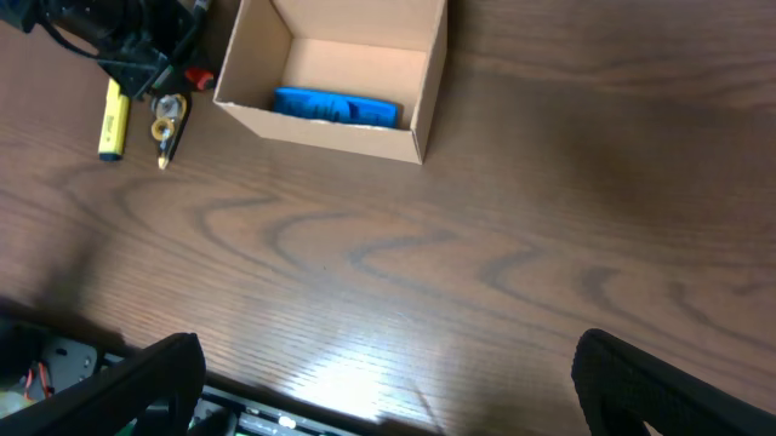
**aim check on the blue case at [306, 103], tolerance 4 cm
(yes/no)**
No.

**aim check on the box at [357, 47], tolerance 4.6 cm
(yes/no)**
No.

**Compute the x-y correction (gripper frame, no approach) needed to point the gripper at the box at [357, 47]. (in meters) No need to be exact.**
Left 0.03 m and up 0.06 m.

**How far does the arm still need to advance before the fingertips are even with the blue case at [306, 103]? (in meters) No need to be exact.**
0.36 m.

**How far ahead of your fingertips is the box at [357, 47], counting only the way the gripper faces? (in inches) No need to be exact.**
17 in.

